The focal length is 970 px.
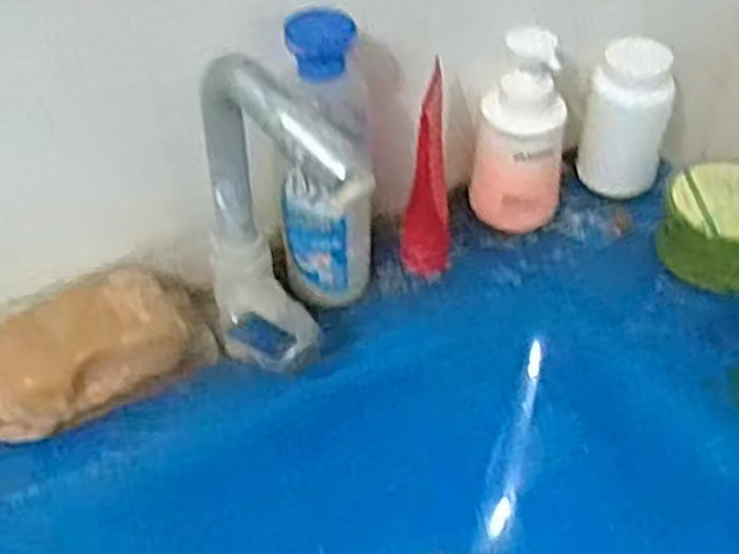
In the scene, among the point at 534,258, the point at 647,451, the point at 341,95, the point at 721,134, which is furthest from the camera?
the point at 721,134

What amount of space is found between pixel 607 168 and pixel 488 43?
13.6 centimetres

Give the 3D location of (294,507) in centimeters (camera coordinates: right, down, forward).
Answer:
(-5.2, 16.2, 67.9)

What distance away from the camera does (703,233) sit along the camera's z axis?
67.7 cm

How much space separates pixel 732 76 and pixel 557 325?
12.33 inches

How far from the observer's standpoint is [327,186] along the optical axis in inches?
17.24

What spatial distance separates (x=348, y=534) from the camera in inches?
26.87

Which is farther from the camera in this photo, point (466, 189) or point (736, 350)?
point (466, 189)

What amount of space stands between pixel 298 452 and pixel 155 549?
117 millimetres

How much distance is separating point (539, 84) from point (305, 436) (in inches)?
11.87

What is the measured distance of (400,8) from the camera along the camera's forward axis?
2.455 ft

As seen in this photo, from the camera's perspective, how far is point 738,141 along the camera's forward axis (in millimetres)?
858

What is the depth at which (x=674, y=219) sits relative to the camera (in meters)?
0.702

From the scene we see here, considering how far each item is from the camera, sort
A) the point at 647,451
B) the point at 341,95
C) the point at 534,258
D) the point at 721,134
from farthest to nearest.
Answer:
the point at 721,134 → the point at 534,258 → the point at 647,451 → the point at 341,95

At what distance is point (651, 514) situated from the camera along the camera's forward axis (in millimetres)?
647

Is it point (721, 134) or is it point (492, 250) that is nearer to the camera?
point (492, 250)

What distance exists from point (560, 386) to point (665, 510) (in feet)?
0.362

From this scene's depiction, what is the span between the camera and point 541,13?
0.735 m

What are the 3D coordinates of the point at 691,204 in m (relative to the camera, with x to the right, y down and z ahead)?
(0.237, -0.053, 0.699)

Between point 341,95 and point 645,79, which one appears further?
point 645,79

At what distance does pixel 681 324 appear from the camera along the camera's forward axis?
2.237 ft

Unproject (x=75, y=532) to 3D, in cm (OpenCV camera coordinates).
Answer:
(-18.1, 15.8, 60.5)

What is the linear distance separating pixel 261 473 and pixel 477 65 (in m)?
0.353
